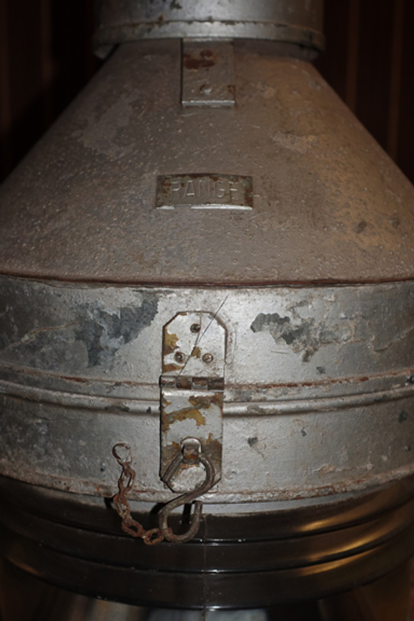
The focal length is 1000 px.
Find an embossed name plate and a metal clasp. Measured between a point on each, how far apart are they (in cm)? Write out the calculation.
Embossed name plate: at (205, 191), depth ≈ 60.8 cm
Metal clasp: at (191, 399), depth ≈ 57.3 cm
Difference in the image plane ≈ 12.4 cm
Depth difference = 60.8 − 57.3 = 3.5 cm
Straight-line distance = √(difference in the image plane² + depth difference²) = √(12.4² + 3.5²) = 12.9 cm
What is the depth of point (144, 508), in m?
0.642
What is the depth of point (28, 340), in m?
0.599
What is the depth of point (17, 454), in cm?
61.9
